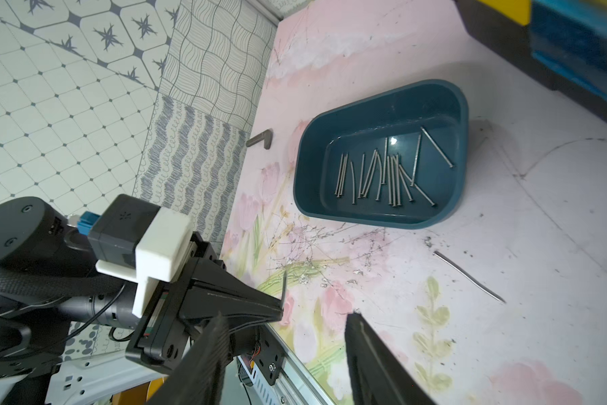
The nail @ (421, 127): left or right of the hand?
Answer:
Right.
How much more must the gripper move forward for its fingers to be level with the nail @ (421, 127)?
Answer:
0.265 metres.
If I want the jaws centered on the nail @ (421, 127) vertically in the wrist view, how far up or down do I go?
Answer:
0.028 metres up.
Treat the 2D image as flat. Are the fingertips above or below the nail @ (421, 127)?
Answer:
Below.
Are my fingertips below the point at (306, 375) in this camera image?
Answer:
No.
